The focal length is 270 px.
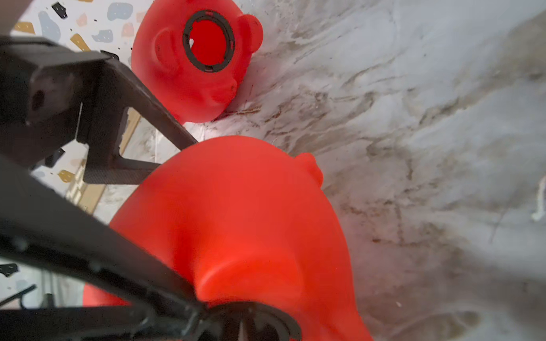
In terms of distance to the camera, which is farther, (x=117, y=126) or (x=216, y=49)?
(x=216, y=49)

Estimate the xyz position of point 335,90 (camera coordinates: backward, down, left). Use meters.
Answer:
(-0.195, -0.052, -0.042)

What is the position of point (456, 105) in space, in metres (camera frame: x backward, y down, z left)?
(-0.145, -0.029, -0.088)

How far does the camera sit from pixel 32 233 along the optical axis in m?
0.045

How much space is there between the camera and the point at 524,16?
0.143 meters

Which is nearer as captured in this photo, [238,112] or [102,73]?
[102,73]

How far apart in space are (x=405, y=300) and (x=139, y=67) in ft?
0.761

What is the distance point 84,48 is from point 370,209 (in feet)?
2.193

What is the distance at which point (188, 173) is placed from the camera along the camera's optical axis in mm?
93

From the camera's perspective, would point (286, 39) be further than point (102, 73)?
Yes

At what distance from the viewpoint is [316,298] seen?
85 mm

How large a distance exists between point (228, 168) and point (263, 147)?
23mm

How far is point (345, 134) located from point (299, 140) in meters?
0.034

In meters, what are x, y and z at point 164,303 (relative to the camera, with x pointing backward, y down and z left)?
(-0.066, 0.032, 0.029)

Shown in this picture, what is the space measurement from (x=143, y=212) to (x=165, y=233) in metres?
0.014

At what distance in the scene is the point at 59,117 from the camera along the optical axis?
0.115 m

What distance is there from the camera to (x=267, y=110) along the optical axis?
233 mm

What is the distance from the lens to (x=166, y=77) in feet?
0.681

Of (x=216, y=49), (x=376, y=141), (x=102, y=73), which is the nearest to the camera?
(x=102, y=73)

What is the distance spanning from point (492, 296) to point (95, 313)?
136 mm

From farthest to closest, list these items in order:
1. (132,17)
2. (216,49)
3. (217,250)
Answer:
(132,17), (216,49), (217,250)

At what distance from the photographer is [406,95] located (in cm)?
16.2

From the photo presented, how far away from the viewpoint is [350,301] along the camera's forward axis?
9.6cm
